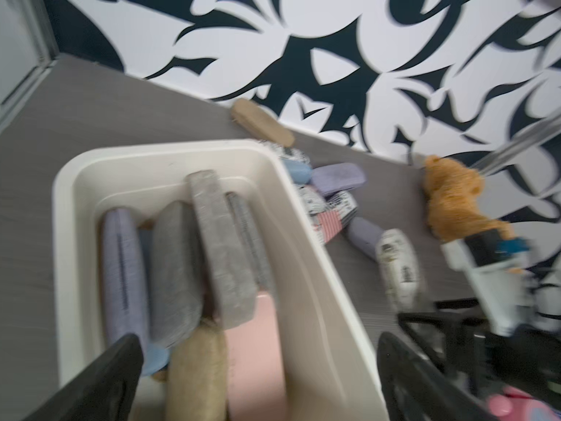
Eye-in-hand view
Input: How far is the pink case seen at (257, 399) from where the fingertips are?
Output: 22.8 centimeters
